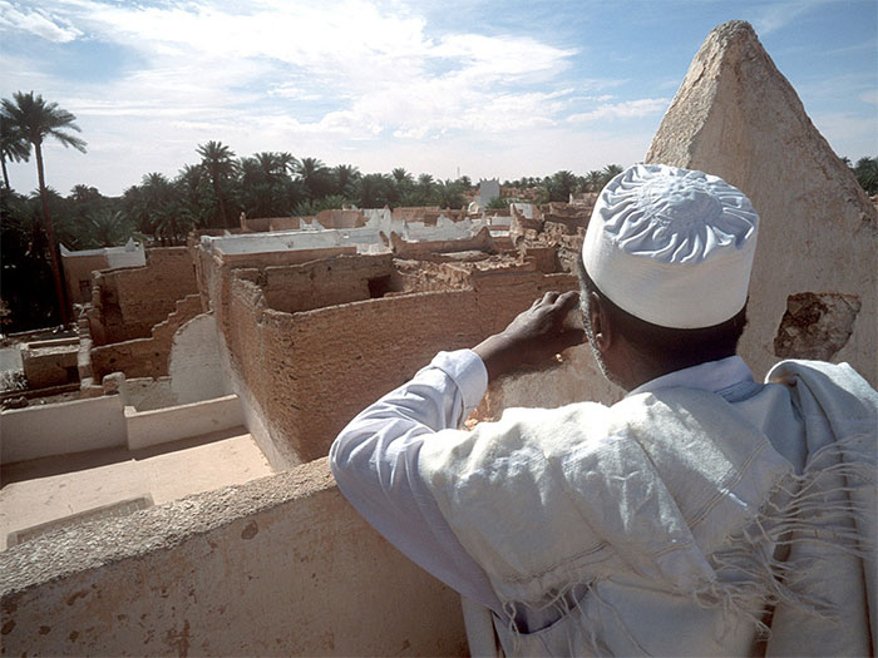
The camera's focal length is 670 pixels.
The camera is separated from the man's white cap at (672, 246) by 72 centimeters.
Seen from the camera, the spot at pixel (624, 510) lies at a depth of 67 centimeters.
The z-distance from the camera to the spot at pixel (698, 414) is 70 centimeters.
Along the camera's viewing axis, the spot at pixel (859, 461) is 68 centimeters out.
